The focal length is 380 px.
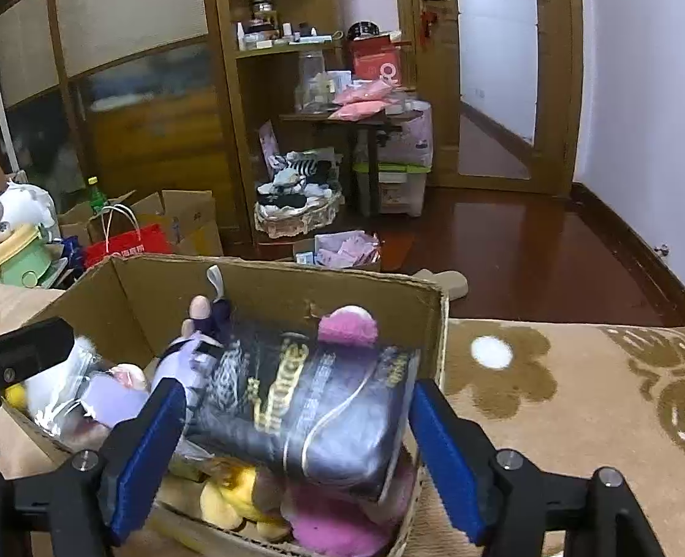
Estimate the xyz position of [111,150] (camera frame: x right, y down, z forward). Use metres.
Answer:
(-0.919, -0.529, 1.261)

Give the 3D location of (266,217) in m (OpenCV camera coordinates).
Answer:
(-0.237, -0.192, 1.163)

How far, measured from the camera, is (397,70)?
1367mm

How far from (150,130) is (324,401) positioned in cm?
146.6

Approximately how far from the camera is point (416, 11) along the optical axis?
1.34 meters

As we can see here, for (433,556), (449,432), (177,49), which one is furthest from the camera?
(177,49)

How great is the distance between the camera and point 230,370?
0.10 m

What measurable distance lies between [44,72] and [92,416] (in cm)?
162.8

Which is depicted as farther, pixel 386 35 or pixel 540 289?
pixel 386 35

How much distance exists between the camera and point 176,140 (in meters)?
1.24

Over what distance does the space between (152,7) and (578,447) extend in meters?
1.44

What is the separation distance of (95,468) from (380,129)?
1.15 m

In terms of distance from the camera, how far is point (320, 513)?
0.13 meters

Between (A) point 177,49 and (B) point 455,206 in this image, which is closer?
(A) point 177,49

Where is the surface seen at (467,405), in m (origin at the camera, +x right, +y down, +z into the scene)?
(0.091, 0.089, 0.250)

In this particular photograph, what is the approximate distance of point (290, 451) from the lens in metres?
0.09

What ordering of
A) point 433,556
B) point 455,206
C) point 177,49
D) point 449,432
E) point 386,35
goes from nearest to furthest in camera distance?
point 449,432
point 433,556
point 177,49
point 386,35
point 455,206

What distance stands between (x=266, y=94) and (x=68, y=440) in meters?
1.33

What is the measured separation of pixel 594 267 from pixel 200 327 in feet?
4.95

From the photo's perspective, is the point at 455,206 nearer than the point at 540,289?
No

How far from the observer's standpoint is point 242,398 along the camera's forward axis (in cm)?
10.0

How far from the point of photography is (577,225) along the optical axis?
5.023 ft

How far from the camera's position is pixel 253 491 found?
15.6 centimetres
